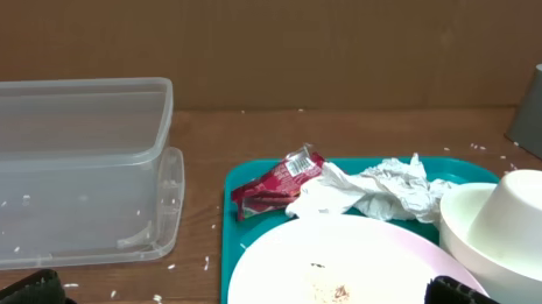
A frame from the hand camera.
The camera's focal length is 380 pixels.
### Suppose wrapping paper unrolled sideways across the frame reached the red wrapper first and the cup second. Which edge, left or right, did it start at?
left

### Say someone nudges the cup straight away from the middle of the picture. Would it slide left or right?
right

